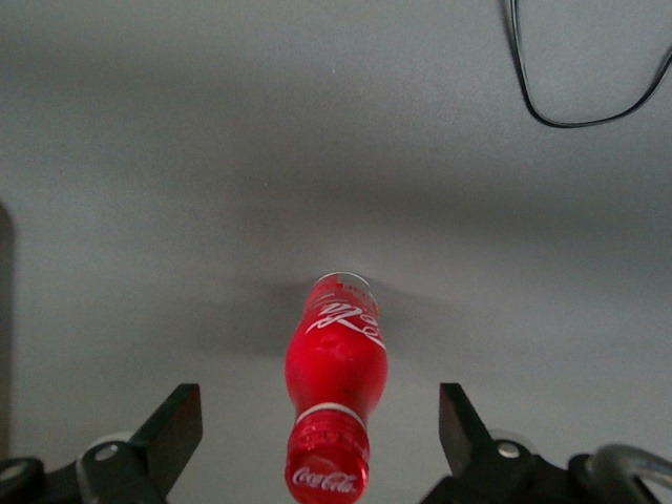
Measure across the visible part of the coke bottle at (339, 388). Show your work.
Actual size ≈ 4.2 cm
Edges: (287, 388), (383, 388)
Size in pixels = 383 − 287 = 96 px
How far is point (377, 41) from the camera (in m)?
0.280
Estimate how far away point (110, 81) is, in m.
0.287
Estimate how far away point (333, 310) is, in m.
0.203
